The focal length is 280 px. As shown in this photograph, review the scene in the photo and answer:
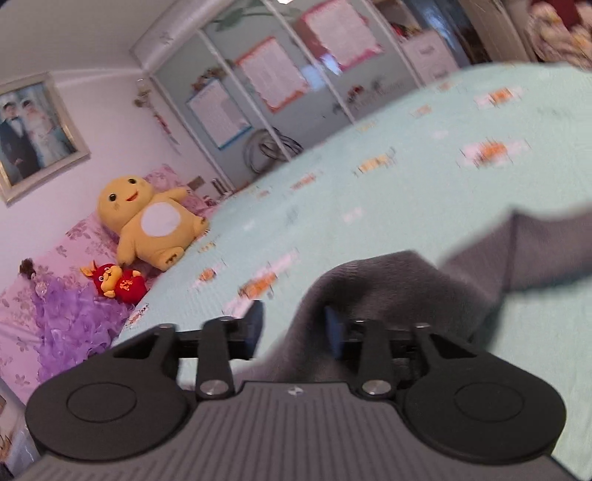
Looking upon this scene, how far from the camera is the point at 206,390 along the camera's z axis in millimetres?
56

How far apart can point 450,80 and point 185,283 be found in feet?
4.850

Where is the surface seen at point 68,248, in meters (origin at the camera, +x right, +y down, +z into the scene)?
(-1.163, 0.032, 1.041)

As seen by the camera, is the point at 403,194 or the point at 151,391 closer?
the point at 151,391

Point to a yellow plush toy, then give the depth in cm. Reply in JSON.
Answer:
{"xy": [147, 221], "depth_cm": 126.5}

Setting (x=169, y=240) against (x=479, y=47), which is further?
(x=479, y=47)

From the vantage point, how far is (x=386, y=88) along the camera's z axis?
1.969m

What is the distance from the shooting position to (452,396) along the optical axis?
0.050m

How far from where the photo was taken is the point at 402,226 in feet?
1.347

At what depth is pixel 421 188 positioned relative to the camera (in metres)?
0.465

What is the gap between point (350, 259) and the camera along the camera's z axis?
0.425m

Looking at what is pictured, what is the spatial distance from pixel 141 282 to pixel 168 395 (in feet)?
4.209

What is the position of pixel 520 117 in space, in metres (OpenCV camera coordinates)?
(0.499, -0.280, 0.419)

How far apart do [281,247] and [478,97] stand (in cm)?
78.3

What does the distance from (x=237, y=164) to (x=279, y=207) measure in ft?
6.144

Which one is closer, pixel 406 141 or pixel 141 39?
pixel 406 141

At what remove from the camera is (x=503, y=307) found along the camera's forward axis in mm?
196

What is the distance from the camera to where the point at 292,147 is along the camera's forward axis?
2.434 meters
